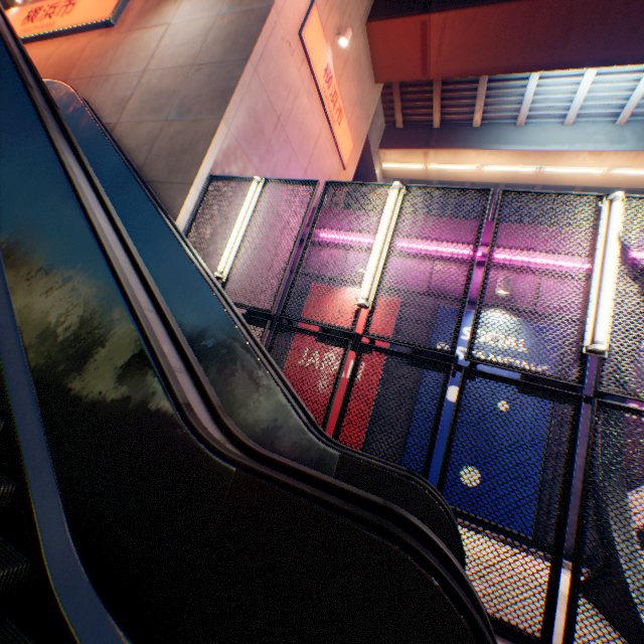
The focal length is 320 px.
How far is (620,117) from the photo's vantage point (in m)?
12.5

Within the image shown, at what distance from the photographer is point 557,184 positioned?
14836mm

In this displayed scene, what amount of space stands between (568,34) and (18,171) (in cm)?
1415

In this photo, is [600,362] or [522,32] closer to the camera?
[600,362]

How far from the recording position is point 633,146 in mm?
12391

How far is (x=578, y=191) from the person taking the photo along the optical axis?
16578 mm

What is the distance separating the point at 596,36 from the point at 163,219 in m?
13.3

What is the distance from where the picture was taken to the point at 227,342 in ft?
13.2

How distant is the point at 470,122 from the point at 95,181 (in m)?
16.8

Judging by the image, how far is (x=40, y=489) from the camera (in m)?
1.74

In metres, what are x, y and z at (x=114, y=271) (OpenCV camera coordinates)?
(-1.39, -0.34, 2.15)

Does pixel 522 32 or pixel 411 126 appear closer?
pixel 522 32

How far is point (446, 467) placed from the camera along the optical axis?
11.6ft

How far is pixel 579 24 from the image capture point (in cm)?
936

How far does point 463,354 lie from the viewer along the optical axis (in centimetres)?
748

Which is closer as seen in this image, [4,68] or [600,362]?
[600,362]

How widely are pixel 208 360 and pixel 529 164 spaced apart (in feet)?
54.3

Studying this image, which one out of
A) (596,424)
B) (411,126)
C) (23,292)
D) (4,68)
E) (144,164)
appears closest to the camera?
(23,292)

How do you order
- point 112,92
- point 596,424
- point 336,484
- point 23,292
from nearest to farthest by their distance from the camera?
1. point 336,484
2. point 23,292
3. point 596,424
4. point 112,92

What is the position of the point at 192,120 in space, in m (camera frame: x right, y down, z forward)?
(-2.61, -4.07, 6.50)

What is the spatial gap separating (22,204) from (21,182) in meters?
0.30

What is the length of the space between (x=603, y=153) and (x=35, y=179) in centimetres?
1778

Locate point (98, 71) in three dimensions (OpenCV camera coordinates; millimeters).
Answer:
(-5818, -6498, 8367)
